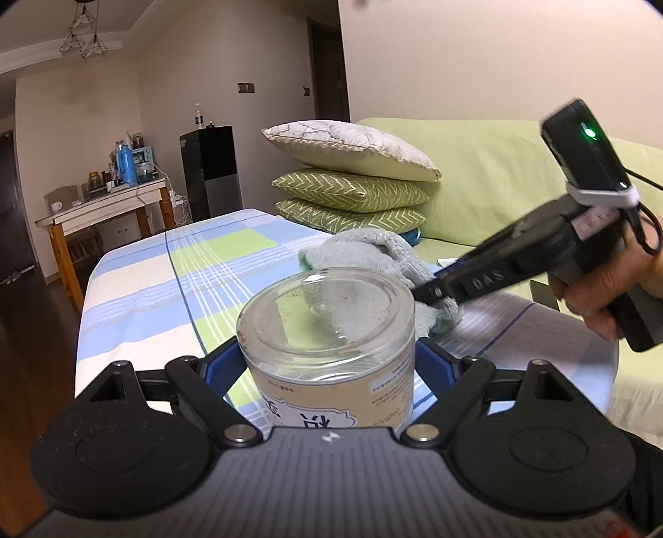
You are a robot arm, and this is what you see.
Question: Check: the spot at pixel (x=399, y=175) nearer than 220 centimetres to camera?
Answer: yes

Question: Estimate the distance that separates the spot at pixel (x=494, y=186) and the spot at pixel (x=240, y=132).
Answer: 191.0 centimetres

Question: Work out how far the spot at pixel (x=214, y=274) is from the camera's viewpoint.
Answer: 41.9 centimetres

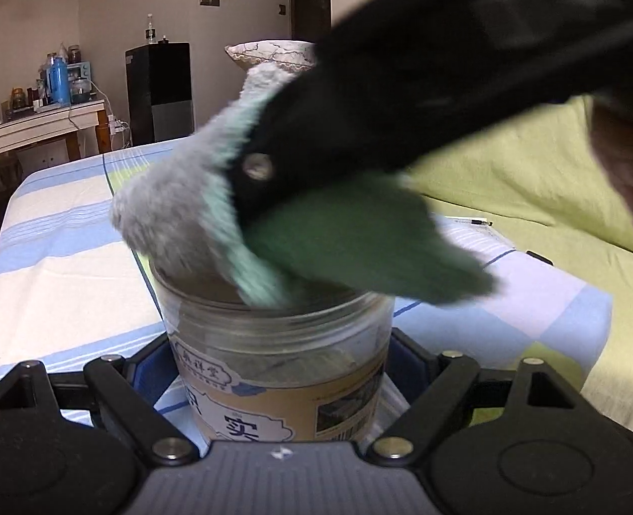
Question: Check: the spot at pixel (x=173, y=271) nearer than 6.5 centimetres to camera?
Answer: no

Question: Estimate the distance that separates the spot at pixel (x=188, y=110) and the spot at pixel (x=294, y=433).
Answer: 236.6 centimetres

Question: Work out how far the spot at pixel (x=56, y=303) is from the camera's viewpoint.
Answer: 23.0 centimetres

